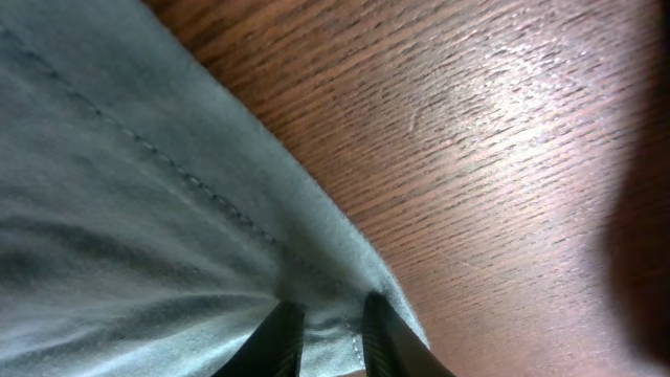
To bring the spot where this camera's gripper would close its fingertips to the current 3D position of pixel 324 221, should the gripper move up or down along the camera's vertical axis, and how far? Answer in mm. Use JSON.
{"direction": "up", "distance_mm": 27}

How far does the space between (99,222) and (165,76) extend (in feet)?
0.121

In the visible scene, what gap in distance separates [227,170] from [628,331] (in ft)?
0.529

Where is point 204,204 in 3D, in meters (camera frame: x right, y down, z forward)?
(-0.027, 0.004, 0.071)

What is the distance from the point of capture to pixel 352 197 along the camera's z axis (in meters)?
0.075

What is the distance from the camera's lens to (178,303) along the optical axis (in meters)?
0.088

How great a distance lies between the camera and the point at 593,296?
0.112 m

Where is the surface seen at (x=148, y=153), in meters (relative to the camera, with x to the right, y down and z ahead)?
(-0.035, -0.006, 0.063)

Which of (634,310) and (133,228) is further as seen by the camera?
(634,310)

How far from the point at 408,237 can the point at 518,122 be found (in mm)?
36

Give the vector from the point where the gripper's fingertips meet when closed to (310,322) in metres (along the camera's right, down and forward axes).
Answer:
(-0.006, 0.003, 0.002)

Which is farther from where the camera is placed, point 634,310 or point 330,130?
point 634,310

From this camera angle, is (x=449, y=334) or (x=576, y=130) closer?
(x=576, y=130)

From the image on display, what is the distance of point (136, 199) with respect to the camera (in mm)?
69

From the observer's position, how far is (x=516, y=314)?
0.113 metres

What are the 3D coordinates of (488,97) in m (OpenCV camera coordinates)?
(0.030, -0.017, 0.064)

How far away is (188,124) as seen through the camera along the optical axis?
0.200 ft

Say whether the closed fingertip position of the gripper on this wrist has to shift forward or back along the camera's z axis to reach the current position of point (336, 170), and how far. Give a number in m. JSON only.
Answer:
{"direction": "back", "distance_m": 0.025}

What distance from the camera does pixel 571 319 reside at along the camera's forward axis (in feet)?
0.394

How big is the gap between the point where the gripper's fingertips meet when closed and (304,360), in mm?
26

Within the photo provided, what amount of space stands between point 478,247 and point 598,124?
0.039 meters

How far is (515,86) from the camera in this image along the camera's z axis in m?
0.063

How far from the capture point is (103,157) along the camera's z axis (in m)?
0.063

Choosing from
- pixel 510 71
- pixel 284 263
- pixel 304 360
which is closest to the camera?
pixel 510 71

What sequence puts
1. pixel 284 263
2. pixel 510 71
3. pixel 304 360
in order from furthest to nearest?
pixel 304 360
pixel 284 263
pixel 510 71
